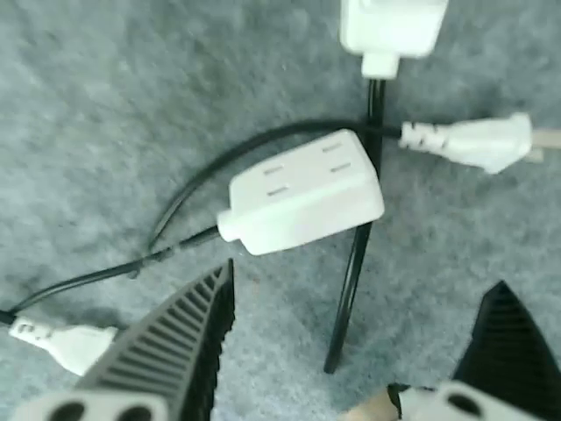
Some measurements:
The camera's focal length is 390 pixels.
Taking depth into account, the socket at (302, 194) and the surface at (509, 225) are 0.091m apart.
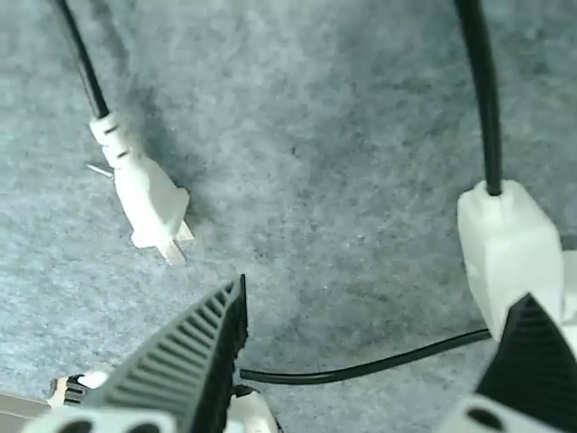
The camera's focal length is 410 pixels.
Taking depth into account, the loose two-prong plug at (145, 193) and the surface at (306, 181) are 0.050m apart.
